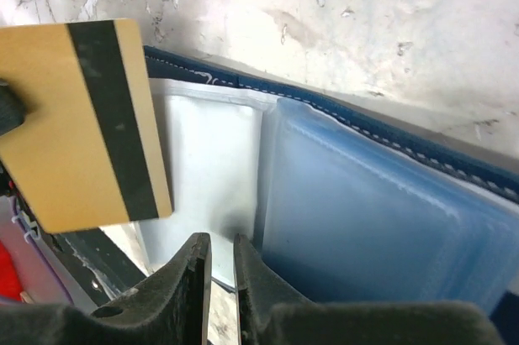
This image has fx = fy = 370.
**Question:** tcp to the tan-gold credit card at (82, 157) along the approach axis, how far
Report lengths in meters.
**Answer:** 0.011 m

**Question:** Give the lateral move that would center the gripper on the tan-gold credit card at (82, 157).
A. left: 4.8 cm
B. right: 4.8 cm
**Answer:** A

